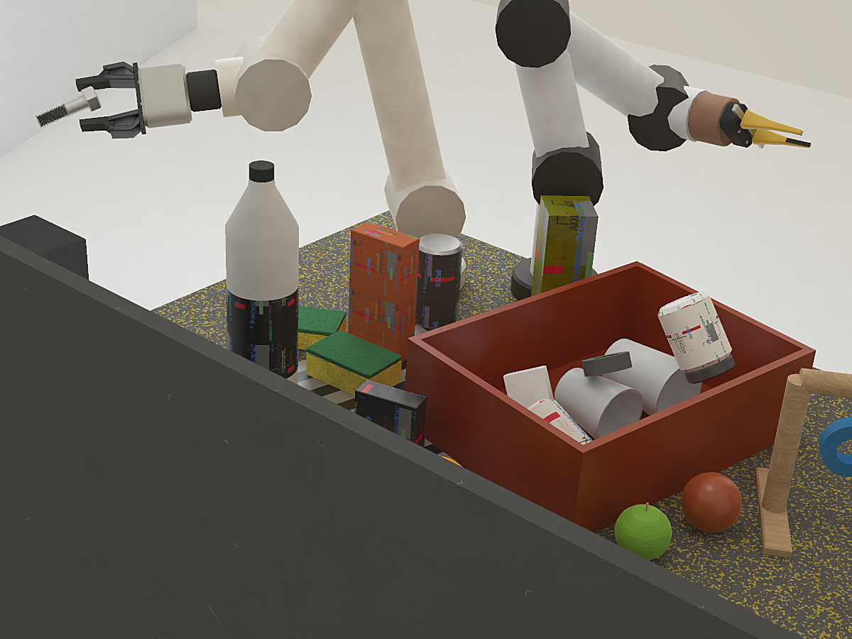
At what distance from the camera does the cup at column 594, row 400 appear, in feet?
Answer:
5.3 ft
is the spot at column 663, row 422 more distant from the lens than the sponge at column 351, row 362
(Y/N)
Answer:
N
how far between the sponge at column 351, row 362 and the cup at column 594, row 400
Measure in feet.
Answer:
1.0 ft
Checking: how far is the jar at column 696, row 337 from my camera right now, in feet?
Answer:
5.2 ft
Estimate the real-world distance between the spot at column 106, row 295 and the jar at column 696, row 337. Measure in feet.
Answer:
2.4 ft
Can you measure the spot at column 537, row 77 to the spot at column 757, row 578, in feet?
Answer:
2.5 ft
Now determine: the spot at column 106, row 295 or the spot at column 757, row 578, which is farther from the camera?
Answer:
The spot at column 757, row 578
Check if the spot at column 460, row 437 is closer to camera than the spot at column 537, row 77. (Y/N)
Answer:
Y
